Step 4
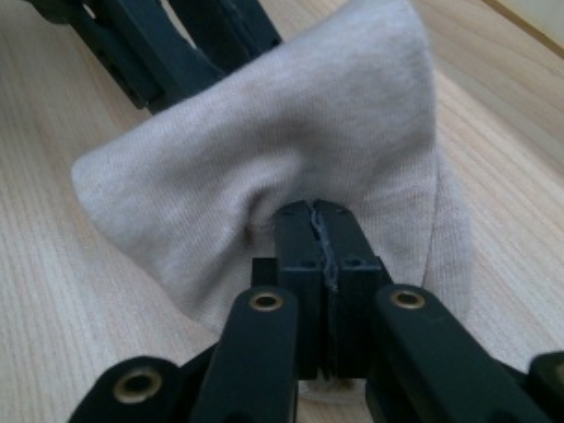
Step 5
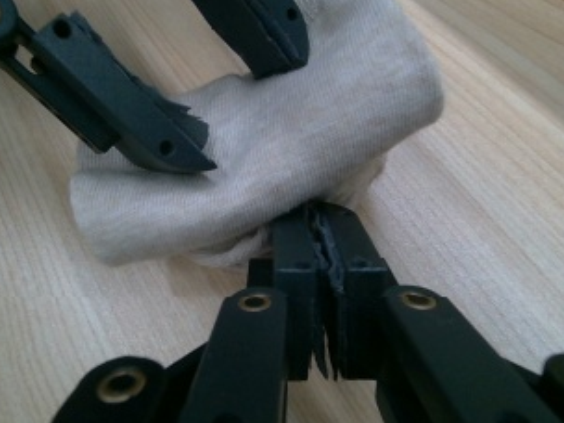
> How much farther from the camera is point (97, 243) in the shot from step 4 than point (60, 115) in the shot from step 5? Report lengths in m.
0.044
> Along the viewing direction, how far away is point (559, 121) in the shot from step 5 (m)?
0.128
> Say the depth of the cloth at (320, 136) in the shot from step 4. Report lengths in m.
0.078
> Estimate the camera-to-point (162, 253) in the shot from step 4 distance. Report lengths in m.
0.081
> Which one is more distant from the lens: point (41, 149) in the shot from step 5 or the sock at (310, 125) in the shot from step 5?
point (41, 149) in the shot from step 5
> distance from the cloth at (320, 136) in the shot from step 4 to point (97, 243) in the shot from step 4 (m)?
0.084
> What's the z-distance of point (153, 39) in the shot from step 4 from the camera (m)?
0.084
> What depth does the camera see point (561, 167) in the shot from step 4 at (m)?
0.132
